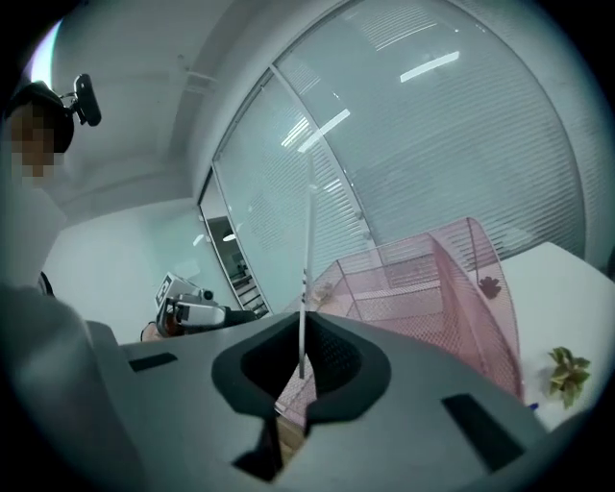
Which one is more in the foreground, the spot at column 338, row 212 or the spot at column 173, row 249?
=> The spot at column 338, row 212
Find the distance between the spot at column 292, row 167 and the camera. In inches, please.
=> Approx. 30.8 in
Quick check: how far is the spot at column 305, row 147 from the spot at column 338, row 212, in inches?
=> Approx. 15.9 in
